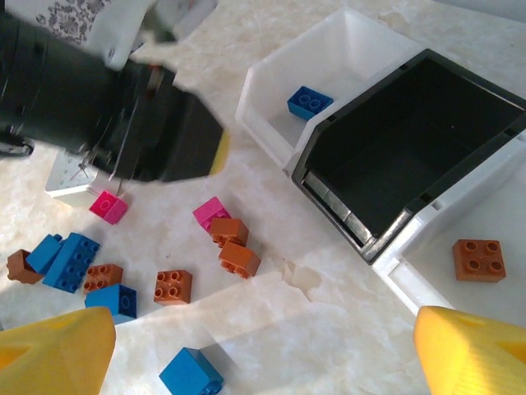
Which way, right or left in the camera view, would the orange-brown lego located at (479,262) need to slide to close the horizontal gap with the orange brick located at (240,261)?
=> left
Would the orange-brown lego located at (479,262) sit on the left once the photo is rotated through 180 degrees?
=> yes
